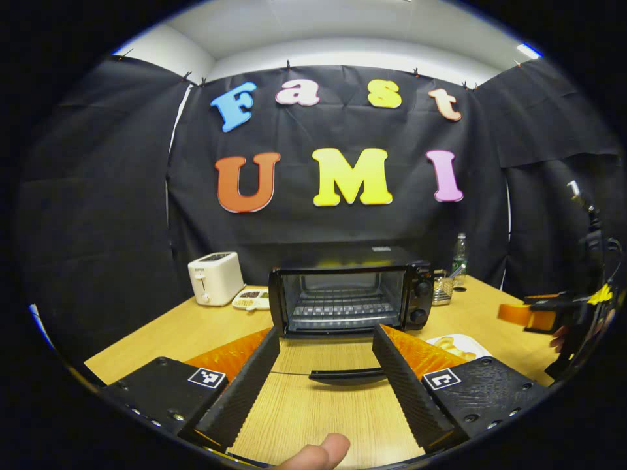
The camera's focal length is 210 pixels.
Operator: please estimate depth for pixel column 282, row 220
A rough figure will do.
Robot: 825 mm
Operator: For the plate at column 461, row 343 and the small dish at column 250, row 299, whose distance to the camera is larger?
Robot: the small dish
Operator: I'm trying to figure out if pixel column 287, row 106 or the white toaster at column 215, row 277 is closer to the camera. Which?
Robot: the white toaster at column 215, row 277
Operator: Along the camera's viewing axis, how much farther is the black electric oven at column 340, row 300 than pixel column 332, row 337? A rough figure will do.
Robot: 131 mm
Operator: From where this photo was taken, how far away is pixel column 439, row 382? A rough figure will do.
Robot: 52 mm
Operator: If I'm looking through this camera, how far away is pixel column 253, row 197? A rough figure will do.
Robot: 824 mm
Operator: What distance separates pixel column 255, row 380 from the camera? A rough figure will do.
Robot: 83 mm
